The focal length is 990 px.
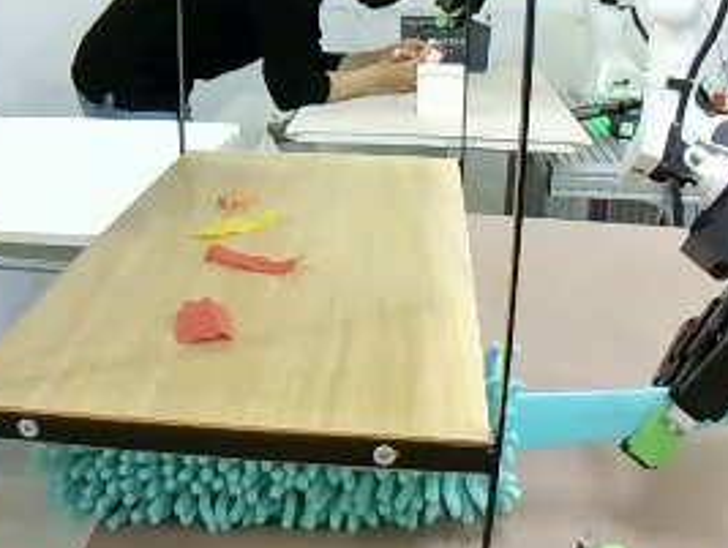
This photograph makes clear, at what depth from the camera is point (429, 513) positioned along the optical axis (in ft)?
1.798

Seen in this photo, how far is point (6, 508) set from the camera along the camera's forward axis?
1.953m

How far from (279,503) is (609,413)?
19.3 centimetres

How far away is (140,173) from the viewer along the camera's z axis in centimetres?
128.5

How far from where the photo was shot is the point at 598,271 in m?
0.952

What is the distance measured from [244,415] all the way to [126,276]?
0.474 ft

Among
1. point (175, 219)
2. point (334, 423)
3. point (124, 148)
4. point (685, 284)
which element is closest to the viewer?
point (334, 423)

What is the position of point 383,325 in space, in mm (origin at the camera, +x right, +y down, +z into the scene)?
(8, 22, 414)

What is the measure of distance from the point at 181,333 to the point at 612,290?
1.978 ft

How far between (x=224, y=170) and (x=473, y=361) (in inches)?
11.74

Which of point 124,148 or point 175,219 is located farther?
point 124,148

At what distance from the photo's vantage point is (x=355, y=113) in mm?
2060

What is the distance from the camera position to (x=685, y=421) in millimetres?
534

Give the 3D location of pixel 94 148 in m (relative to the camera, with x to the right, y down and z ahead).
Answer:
(-0.393, -0.186, 1.406)

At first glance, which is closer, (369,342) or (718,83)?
(369,342)

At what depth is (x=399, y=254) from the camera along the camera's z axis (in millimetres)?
496

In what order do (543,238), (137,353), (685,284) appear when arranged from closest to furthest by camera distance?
(137,353), (685,284), (543,238)

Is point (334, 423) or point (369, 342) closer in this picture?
point (334, 423)

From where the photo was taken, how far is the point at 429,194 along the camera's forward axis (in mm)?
600

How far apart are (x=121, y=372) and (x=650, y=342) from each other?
54.8 centimetres

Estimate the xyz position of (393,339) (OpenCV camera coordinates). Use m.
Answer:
(0.013, 0.026, 0.402)

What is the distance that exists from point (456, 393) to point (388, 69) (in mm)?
1842

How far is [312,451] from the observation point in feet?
1.086
